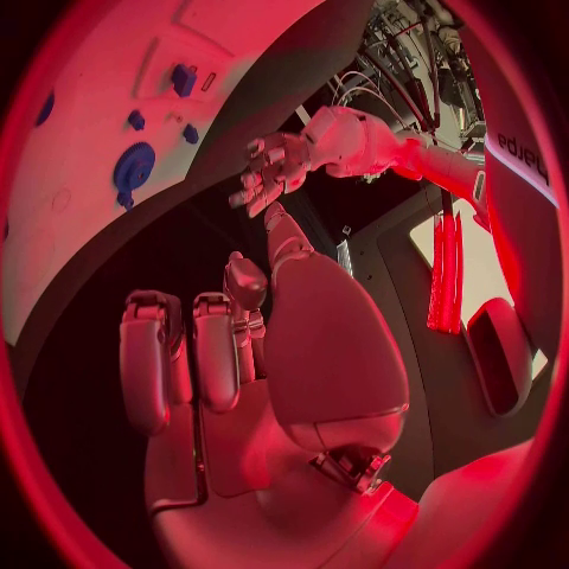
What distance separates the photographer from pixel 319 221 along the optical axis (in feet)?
8.922

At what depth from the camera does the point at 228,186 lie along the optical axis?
991 mm

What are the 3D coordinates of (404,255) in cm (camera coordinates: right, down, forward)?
(166.8, -31.2, 174.3)

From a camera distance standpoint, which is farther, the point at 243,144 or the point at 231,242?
the point at 231,242

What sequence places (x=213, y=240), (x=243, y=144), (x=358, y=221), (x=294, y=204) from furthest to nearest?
(x=358, y=221)
(x=294, y=204)
(x=213, y=240)
(x=243, y=144)

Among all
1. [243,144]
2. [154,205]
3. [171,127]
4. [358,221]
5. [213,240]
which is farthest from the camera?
[358,221]

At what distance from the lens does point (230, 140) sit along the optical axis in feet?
1.084

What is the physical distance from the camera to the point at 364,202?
2.573 m

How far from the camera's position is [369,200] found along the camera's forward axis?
8.270ft

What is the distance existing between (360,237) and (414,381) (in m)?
2.271

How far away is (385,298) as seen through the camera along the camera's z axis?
1656mm

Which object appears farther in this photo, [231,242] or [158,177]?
[231,242]

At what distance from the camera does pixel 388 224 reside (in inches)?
91.03

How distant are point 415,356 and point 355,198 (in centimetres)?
237.4

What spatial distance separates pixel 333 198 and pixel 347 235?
68.2 cm

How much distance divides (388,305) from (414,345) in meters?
0.518

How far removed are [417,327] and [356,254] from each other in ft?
5.196

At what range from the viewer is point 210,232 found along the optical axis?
0.772 metres

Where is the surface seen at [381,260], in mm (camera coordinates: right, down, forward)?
(1470, -284, 2046)

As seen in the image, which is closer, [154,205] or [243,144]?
[154,205]

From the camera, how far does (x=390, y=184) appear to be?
2.180 meters

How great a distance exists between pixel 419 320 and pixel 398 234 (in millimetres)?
1278

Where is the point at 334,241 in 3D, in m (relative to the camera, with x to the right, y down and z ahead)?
(1.155, -0.730, 3.205)
